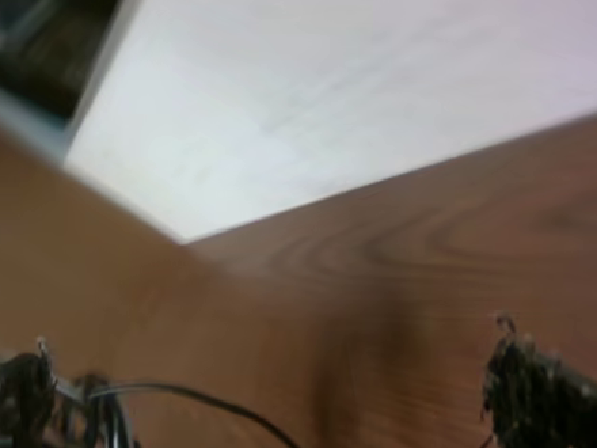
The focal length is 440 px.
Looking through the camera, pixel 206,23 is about 46 cm away.
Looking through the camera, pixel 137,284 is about 105 cm away.
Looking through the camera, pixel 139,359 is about 89 cm away.
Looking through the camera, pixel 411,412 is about 35 cm away.
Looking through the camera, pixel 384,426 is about 36 cm away.
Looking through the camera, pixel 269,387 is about 51 cm away.
